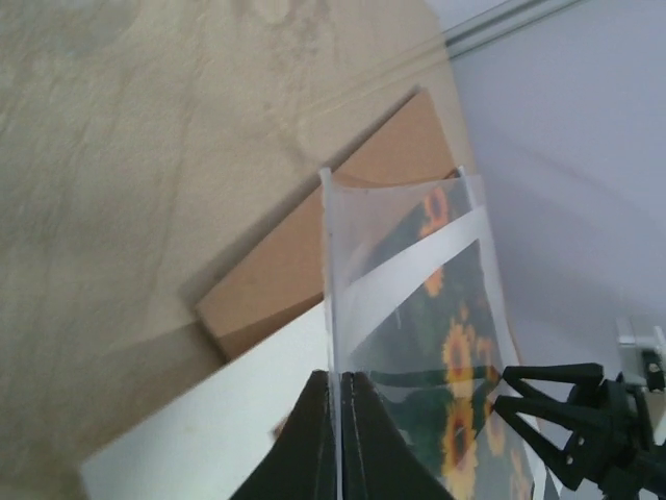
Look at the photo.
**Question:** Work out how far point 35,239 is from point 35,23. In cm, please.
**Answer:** 5.5

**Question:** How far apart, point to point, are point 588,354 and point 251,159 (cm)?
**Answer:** 51.9

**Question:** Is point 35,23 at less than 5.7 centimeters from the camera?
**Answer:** No.

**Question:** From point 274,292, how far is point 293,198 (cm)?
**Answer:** 4.6

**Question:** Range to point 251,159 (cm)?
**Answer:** 15.7

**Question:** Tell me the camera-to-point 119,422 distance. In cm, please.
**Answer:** 9.9

